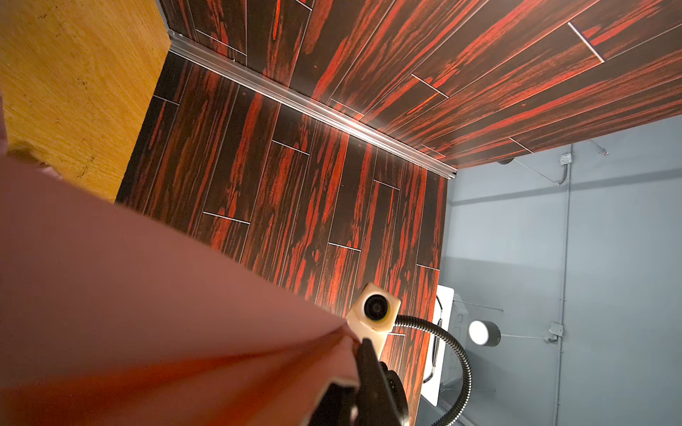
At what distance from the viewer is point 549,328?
2.210m

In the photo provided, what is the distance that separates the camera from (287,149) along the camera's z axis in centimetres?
69.0

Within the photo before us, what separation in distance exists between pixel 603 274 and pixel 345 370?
2.841m

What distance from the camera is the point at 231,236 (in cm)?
61.3

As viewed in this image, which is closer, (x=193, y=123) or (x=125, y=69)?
(x=125, y=69)

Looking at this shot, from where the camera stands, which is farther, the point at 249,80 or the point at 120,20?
the point at 249,80

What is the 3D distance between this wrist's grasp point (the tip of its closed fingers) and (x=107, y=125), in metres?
0.550

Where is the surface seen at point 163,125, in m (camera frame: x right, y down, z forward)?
(-0.449, -0.205, 0.570)

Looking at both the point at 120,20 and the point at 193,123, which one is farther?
the point at 193,123

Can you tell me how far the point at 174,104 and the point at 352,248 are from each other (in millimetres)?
585

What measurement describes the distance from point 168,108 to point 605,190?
3.037 meters

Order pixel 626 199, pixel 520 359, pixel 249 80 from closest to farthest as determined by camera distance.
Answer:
pixel 249 80 < pixel 626 199 < pixel 520 359

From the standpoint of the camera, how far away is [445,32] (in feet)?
1.343

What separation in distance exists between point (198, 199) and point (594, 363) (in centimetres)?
289.7

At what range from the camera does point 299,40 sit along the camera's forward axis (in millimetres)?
500

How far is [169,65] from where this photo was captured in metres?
0.582

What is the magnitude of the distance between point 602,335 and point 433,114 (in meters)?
2.466

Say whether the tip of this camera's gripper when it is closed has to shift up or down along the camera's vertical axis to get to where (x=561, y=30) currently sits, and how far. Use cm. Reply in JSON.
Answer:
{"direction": "up", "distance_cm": 31.7}

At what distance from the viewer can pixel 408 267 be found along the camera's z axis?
0.836 metres

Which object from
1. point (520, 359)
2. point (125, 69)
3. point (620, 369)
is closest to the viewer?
point (125, 69)

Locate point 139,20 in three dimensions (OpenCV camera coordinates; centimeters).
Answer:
(-36.9, -31.9, 41.5)

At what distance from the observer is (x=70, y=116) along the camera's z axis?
0.328m

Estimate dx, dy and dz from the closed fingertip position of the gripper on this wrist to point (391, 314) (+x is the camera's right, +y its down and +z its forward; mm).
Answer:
(35, 27, 112)

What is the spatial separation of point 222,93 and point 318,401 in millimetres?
738

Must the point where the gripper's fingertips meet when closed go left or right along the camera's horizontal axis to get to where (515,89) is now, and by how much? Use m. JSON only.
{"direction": "right", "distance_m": 0.333}

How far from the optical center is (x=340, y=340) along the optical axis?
0.316 feet

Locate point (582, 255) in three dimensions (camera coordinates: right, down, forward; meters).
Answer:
(2.040, 0.312, 2.121)
